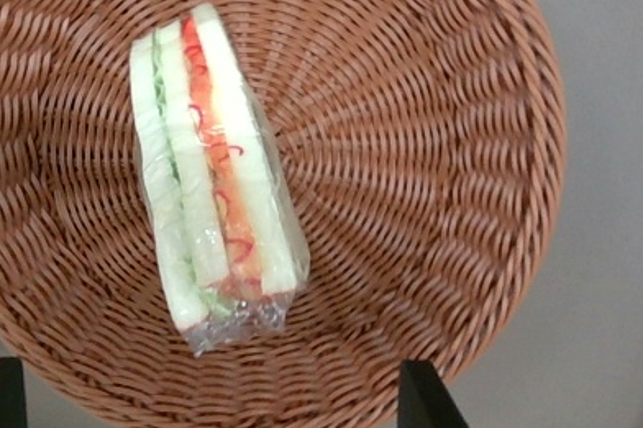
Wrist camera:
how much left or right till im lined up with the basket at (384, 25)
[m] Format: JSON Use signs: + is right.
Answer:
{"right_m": 0.074}
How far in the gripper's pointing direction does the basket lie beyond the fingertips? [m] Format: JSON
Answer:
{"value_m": 0.175}
